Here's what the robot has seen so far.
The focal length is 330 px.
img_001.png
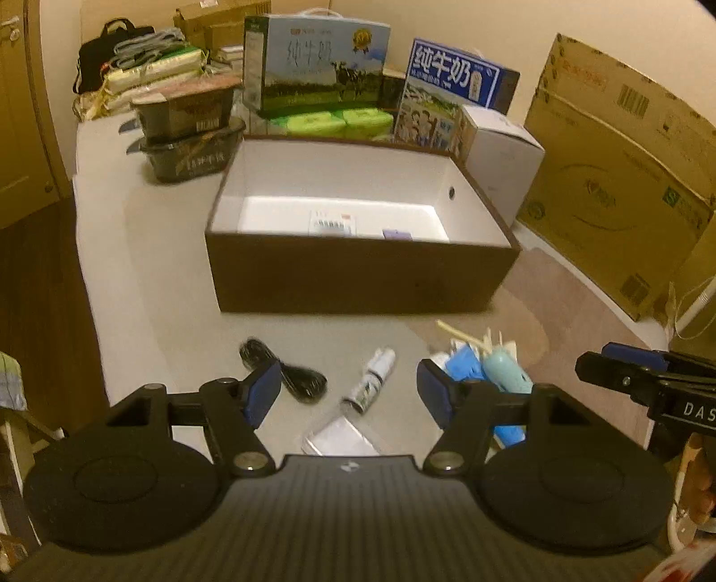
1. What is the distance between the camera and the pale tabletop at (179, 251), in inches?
16.8 inches.
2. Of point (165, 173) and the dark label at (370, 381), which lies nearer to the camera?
The dark label at (370, 381).
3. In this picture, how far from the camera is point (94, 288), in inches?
14.2 inches.
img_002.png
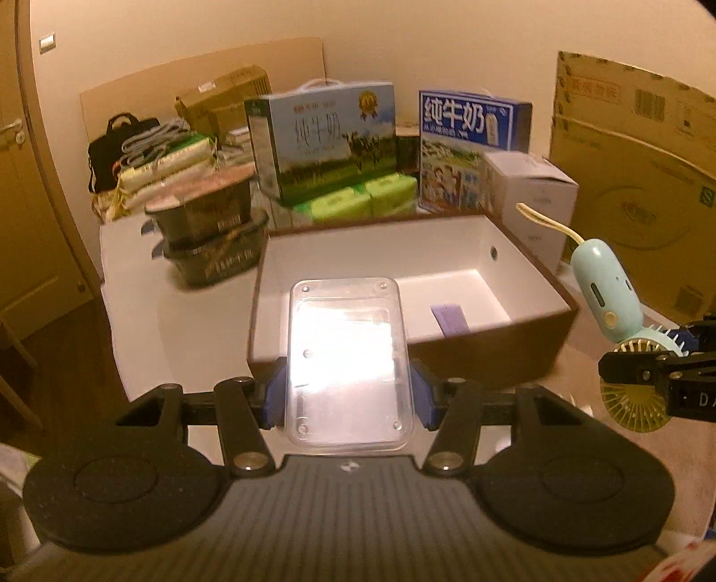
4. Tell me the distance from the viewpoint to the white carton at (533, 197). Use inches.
17.3 inches.
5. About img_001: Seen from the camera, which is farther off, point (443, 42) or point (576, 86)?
Point (443, 42).
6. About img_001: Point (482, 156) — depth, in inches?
18.9 inches.
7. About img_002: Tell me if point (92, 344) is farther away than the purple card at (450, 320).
Yes.
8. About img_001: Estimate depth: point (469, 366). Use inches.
12.3 inches.
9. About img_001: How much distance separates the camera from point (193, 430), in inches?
10.5 inches.
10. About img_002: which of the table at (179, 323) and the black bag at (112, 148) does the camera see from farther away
The black bag.
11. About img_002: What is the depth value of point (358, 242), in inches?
19.4 inches.
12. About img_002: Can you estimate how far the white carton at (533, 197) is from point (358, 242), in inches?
11.0 inches.
